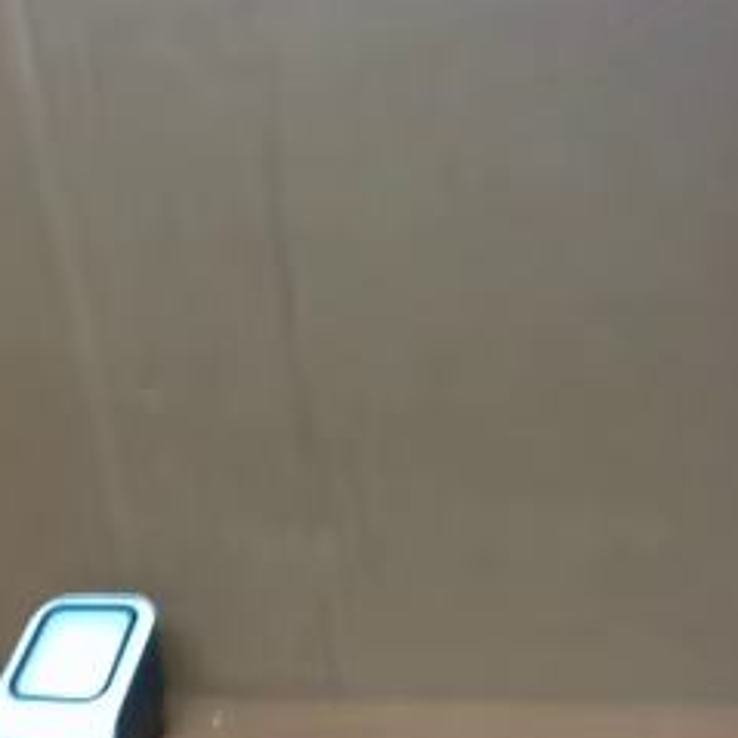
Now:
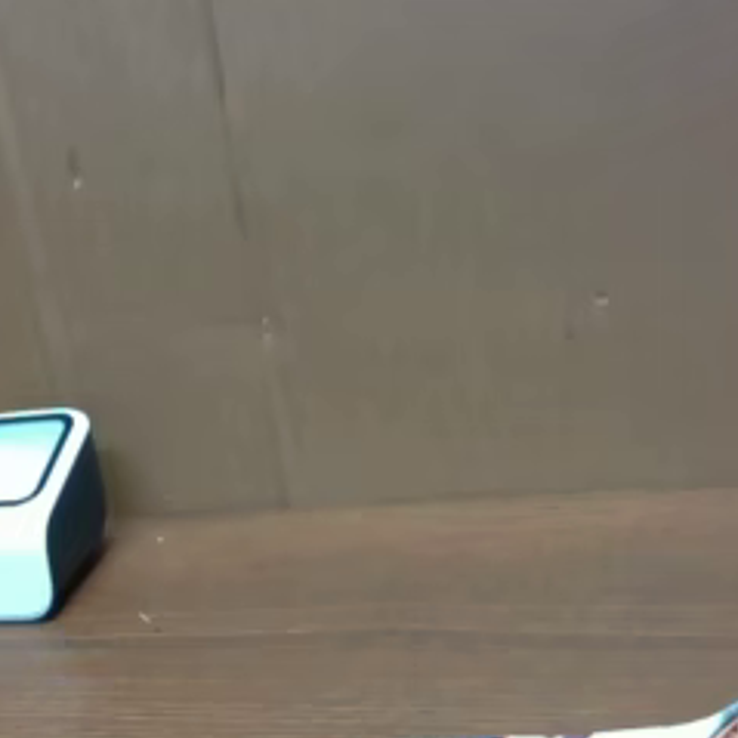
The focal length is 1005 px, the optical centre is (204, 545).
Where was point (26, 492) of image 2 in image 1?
[94, 689]
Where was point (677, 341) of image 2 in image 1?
[720, 571]
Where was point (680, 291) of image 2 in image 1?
[723, 528]
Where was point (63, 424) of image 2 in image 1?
[129, 616]
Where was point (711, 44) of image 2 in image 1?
out of view
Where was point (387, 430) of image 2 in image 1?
[437, 631]
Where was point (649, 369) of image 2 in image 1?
[693, 594]
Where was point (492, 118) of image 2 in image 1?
[546, 364]
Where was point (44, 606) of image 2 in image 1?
out of view
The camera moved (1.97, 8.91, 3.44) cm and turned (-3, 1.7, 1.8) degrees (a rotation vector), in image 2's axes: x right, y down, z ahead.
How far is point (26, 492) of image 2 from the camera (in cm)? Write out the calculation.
Same point in image 1: (94, 689)
Lens distortion: small
With the camera's turn undone = (94, 689) rotated by (3, -1.7, -1.8) degrees = (68, 640)
Shift in y = 640 - 492 = 148 px
Pixels from centre = 640 - 545 = 95 px
Depth = (focal length * move down - pixels from centre * move ahead) / shift = (1005 * 8.91 - 95 * 3.44) / 148 = (8954.55 - 326.8) / 148 = 8627.75 / 148 = 58.3 cm
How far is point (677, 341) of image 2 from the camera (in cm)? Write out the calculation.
Same point in image 1: (720, 571)
Lens distortion: small
With the camera's turn undone = (720, 571) rotated by (3, -1.7, -1.8) degrees = (683, 503)
Shift in y = 503 - 341 = 162 px
Pixels from centre = 503 - 545 = -42 px
Depth = (focal length * move down - pixels from centre * move ahead) / shift = (1005 * 8.91 - (-42) * 3.44) / 162 = (8954.55 - (-144.48)) / 162 = 9099.03 / 162 = 56.2 cm
